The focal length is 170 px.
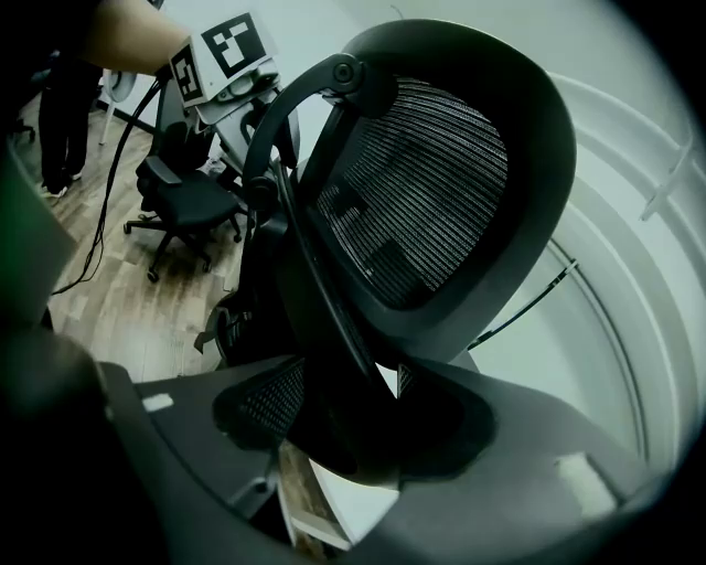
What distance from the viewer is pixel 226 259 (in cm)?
104.6

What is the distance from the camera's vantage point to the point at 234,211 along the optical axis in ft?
2.817

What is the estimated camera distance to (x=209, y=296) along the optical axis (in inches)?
33.20

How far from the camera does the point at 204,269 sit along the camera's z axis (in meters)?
0.884

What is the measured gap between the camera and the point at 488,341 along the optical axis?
2.260 feet

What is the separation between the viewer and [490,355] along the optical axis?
65.9 centimetres

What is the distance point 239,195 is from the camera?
930 mm

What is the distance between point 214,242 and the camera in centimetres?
102.2

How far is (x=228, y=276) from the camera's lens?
1.008 m
